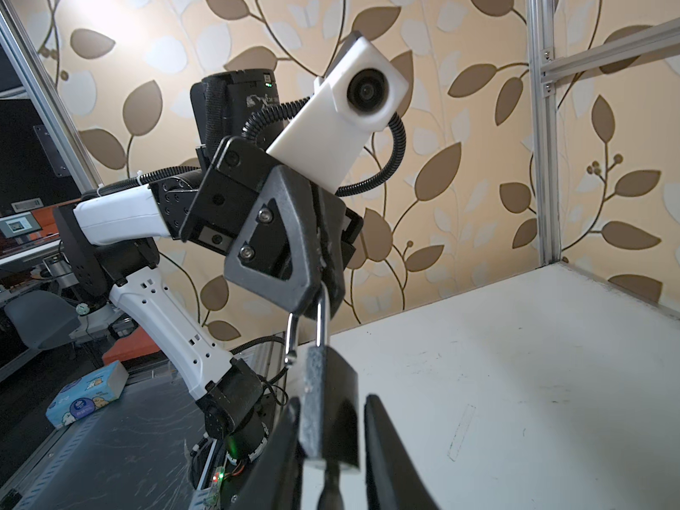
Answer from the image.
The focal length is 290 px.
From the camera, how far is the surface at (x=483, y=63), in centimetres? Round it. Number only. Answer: 64
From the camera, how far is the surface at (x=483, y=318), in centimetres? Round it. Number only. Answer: 63
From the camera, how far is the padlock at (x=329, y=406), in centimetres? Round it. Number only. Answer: 8
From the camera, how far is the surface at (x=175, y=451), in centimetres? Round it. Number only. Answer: 53
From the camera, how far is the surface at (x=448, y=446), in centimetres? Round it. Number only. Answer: 42
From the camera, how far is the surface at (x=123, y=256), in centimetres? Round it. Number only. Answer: 39
